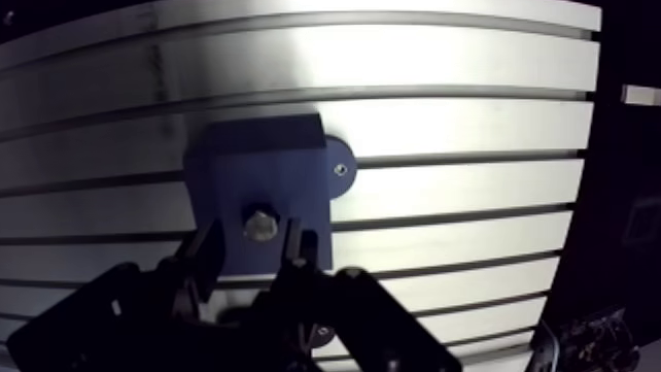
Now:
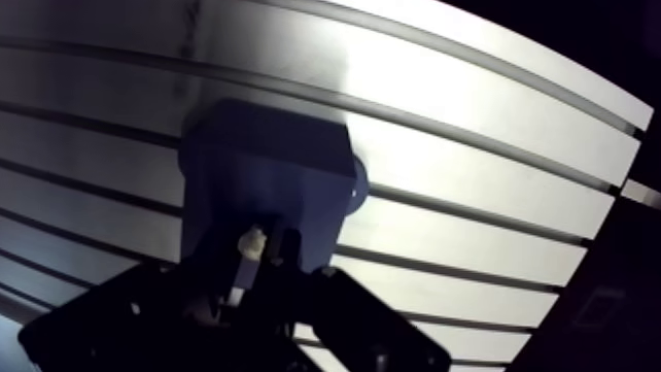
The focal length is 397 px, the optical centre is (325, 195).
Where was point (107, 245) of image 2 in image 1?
hidden
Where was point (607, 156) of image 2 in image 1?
[571, 66]
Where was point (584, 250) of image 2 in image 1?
[581, 161]
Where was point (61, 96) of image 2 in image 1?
[67, 167]
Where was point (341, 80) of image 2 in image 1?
[295, 77]
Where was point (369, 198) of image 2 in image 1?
[359, 172]
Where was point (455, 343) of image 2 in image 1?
[488, 284]
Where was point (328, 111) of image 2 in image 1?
[300, 107]
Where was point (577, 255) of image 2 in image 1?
[576, 167]
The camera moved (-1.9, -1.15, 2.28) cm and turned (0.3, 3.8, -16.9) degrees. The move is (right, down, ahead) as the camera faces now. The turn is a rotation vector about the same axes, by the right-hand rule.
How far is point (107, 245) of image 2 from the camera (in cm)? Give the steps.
Same point in image 1: hidden, so can't triangulate
Estimated depth ≈ 28.0 cm
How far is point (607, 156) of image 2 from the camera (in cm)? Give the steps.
Same point in image 1: (571, 66)
Lens distortion: too large to triangulate
Estimated depth ≈ 23.9 cm
